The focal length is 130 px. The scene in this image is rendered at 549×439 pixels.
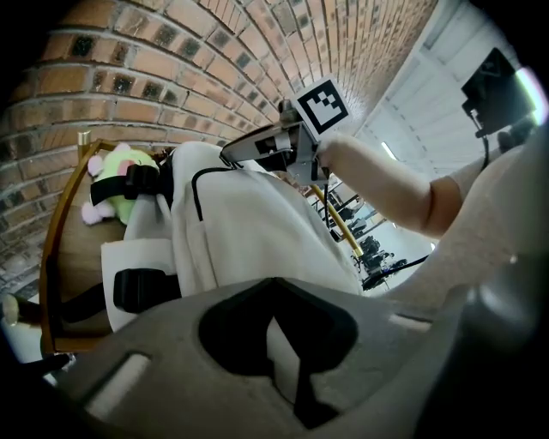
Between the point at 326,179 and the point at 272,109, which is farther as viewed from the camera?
the point at 272,109

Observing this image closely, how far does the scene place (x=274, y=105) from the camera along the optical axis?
1.583 ft

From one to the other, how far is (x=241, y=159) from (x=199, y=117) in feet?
1.065

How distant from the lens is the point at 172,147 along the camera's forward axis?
0.339 m

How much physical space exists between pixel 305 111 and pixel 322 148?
2.74 inches

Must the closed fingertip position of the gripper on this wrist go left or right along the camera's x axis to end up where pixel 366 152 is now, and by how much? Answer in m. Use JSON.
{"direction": "right", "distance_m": 0.135}

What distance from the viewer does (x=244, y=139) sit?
173mm

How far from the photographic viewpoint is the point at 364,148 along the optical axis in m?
0.164

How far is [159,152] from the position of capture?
1.020 ft

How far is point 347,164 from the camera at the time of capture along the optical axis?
182 millimetres

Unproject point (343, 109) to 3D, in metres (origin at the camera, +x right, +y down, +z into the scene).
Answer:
(0.086, -0.136, 0.122)

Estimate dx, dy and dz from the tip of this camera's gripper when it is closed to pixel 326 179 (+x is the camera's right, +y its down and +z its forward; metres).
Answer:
(0.087, -0.124, 0.112)

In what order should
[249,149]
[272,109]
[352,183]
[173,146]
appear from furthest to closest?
[272,109], [173,146], [352,183], [249,149]

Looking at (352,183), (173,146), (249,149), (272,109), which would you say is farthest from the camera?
(272,109)

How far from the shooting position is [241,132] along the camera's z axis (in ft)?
1.717

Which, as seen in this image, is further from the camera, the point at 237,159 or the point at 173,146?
the point at 173,146

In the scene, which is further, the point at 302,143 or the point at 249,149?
the point at 249,149

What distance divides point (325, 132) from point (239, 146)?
0.120 m

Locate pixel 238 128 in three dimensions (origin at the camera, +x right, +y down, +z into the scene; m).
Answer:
(-0.154, -0.391, 0.486)

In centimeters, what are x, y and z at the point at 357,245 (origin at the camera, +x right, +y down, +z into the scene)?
(30.4, 10.2, 42.5)

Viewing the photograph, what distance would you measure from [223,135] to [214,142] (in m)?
0.046

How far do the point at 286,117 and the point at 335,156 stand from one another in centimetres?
9.9

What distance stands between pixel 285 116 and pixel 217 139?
1.422 ft

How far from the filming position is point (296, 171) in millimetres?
207

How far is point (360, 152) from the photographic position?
0.542 feet

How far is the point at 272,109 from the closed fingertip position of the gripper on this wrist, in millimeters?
684
